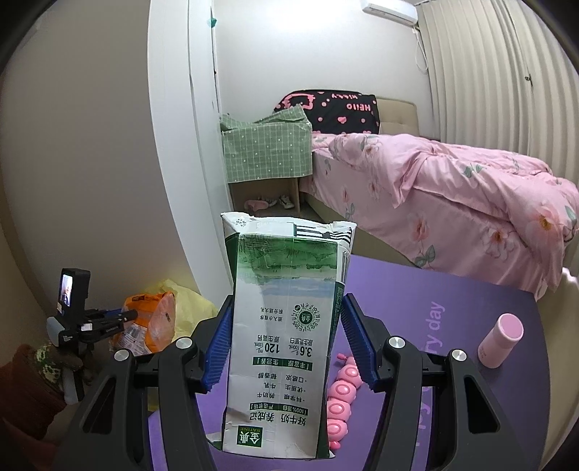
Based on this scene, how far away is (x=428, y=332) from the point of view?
271 mm

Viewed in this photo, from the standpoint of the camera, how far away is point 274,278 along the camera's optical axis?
0.102m

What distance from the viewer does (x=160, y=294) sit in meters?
0.357

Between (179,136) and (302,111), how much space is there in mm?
1625

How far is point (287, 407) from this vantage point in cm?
8.3

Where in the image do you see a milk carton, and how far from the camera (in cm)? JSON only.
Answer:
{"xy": [286, 315], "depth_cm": 9.7}

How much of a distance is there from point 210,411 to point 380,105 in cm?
253.8

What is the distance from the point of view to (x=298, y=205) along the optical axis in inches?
76.93

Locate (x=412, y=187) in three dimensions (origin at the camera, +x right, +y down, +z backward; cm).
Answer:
(41.0, -19.0, -65.3)

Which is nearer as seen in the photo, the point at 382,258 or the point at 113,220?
the point at 113,220

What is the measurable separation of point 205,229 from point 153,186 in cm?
30.0

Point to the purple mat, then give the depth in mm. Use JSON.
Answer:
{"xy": [416, 290], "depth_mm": 351}

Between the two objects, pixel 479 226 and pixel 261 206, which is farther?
pixel 261 206

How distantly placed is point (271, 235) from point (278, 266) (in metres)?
0.016

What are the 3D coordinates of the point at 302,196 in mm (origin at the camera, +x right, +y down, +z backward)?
(116, -441, -2052)

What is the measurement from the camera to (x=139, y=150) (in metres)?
0.282

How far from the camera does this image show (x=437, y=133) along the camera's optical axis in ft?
6.907

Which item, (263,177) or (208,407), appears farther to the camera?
(263,177)

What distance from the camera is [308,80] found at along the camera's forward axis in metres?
1.736
